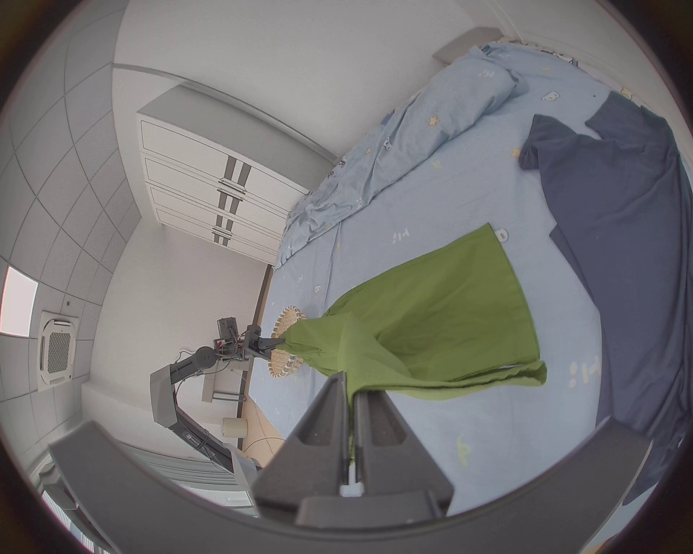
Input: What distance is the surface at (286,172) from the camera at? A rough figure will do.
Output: 124 cm
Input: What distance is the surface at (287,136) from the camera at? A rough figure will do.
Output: 133 cm
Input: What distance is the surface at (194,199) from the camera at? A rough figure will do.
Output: 142 cm
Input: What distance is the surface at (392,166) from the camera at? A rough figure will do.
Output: 54 cm
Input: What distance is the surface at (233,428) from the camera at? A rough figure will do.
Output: 215 cm
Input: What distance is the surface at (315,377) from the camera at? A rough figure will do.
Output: 55 cm
